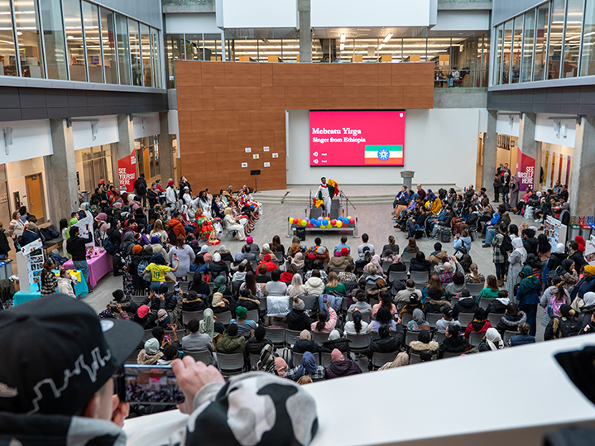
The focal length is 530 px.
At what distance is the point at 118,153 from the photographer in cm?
2322

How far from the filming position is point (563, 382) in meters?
1.21

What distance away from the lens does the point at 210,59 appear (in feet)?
89.3

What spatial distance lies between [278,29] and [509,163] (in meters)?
12.6

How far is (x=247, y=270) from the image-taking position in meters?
10.5

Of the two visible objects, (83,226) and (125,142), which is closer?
(83,226)

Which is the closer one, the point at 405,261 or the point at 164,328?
the point at 164,328

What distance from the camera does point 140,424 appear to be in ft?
5.61

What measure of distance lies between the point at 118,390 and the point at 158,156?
2747 centimetres

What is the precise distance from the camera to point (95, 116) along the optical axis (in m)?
20.1

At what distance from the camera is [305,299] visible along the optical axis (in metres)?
8.97

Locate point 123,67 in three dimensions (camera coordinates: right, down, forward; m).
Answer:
(-7.07, -6.35, 21.94)

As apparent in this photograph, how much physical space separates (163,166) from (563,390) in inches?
1104

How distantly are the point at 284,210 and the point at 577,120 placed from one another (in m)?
10.9

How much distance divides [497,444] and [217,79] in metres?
23.9

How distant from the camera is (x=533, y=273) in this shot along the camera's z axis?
391 inches

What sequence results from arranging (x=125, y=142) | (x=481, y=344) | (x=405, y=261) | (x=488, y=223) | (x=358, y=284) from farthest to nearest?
(x=125, y=142)
(x=488, y=223)
(x=405, y=261)
(x=358, y=284)
(x=481, y=344)

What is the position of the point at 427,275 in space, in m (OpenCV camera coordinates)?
(2.73, 1.09, 10.96)

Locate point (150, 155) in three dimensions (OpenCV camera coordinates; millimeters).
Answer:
(-7442, -3441, 27186)

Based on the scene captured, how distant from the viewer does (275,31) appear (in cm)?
2412

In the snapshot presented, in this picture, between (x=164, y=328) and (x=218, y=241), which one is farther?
(x=218, y=241)

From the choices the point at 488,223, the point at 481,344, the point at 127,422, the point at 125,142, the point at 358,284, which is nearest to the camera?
the point at 127,422

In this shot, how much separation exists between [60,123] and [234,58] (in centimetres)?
1118
